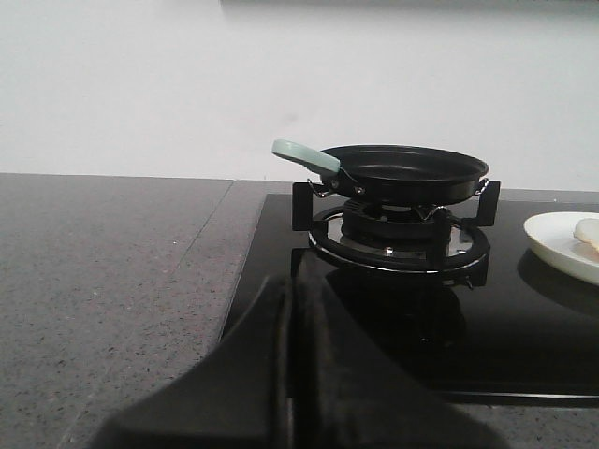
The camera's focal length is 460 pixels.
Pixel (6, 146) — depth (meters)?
0.732 meters

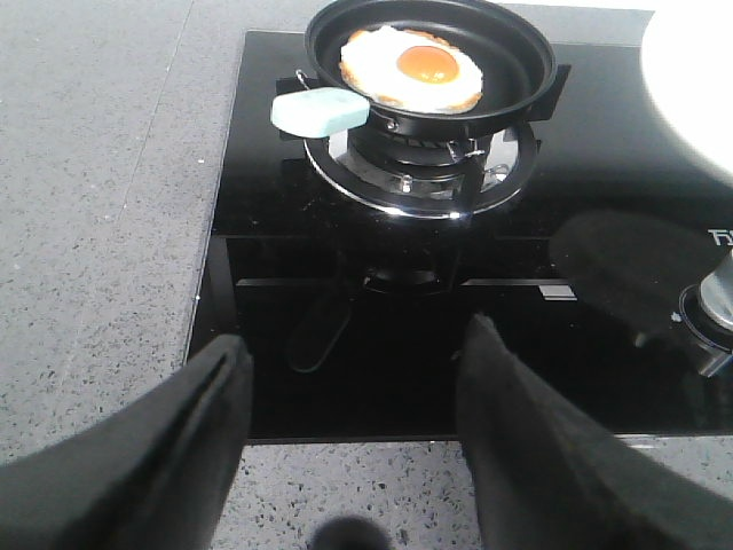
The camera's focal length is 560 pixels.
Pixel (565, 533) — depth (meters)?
0.076 meters

